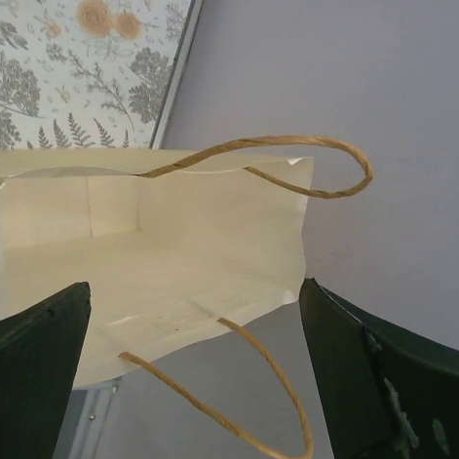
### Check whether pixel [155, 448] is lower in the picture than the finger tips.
Yes.

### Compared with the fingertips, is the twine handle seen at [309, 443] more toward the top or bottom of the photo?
The twine handle seen at [309, 443] is closer to the bottom edge than the fingertips.

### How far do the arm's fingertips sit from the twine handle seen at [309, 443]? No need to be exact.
I'd put it at 24 centimetres.

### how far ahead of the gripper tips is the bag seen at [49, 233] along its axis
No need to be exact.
Roughly 21 centimetres ahead of the tips.

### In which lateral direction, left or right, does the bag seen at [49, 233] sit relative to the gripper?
Should be left.

